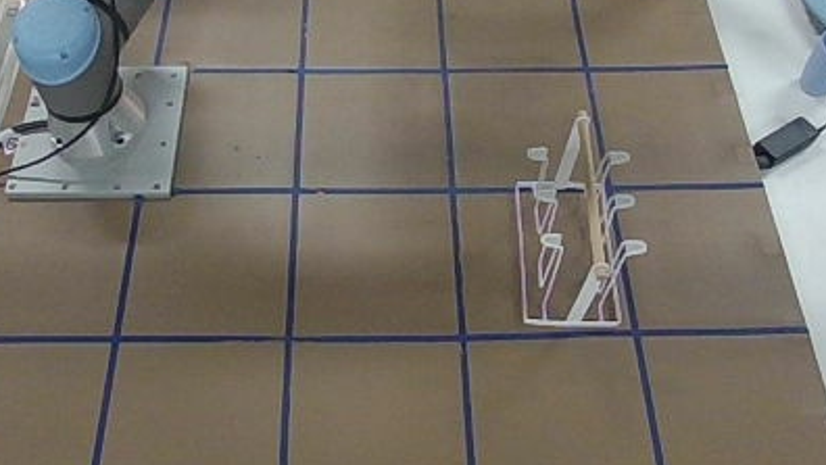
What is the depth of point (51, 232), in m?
1.149
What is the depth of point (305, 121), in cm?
124.9
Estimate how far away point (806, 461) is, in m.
0.975
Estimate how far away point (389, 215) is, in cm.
116.0
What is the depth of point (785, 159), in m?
1.291
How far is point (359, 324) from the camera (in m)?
1.075
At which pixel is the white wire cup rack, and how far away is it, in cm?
(570, 255), 111.8 cm
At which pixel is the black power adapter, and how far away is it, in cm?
(772, 147), 128.6 cm
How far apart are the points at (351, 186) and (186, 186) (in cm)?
25.5
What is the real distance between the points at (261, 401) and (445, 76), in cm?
62.0
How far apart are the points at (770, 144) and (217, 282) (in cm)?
93.2
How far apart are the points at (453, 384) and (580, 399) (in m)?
0.169
